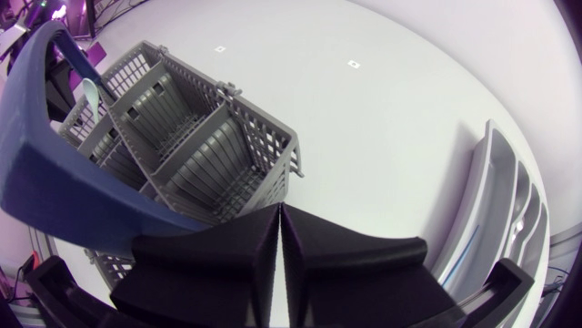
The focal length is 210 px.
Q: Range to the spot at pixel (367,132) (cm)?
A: 24.8 centimeters
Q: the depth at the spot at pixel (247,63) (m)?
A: 0.307 meters
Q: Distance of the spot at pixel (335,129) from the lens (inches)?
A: 9.8 inches
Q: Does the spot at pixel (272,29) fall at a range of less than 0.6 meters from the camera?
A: yes
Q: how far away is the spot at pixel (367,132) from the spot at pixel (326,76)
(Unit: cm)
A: 10.7 centimeters
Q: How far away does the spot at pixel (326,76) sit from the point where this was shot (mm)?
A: 290 millimeters
